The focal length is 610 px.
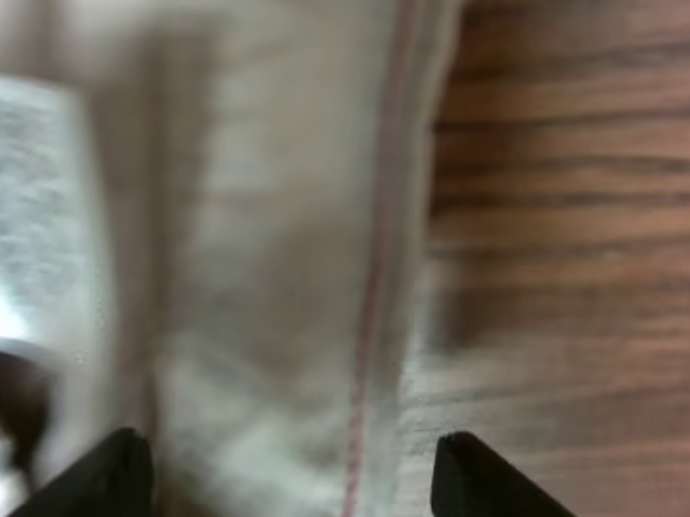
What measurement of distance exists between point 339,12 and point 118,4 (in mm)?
34

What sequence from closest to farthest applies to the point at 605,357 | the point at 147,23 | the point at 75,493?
the point at 75,493
the point at 147,23
the point at 605,357

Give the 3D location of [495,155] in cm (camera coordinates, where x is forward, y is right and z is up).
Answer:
(9.6, 2.3, 1.6)

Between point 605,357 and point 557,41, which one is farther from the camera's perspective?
point 605,357

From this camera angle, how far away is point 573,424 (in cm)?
11.7

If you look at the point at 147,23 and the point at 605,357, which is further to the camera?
the point at 605,357

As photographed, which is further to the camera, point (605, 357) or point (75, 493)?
point (605, 357)

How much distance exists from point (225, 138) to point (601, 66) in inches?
2.23

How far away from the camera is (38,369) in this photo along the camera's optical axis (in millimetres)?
103

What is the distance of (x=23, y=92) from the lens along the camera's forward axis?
0.089 metres

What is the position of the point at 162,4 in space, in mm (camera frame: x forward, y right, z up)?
(87, -27, 38)

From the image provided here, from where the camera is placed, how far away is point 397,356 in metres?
0.108

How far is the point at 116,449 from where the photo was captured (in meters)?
0.081

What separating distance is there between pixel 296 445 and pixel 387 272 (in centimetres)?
3.4

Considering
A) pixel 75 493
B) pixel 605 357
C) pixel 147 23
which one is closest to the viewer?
pixel 75 493

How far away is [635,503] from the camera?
0.406 feet

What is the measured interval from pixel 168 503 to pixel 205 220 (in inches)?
2.06

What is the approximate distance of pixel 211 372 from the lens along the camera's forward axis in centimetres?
10.5

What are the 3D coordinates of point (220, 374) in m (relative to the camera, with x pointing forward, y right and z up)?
(0.105, -0.022, -0.020)

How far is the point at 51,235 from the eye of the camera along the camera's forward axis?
95mm

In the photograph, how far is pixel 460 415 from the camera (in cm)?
11.7

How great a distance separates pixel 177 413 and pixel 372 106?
63mm

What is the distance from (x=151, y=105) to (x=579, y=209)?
0.229 ft
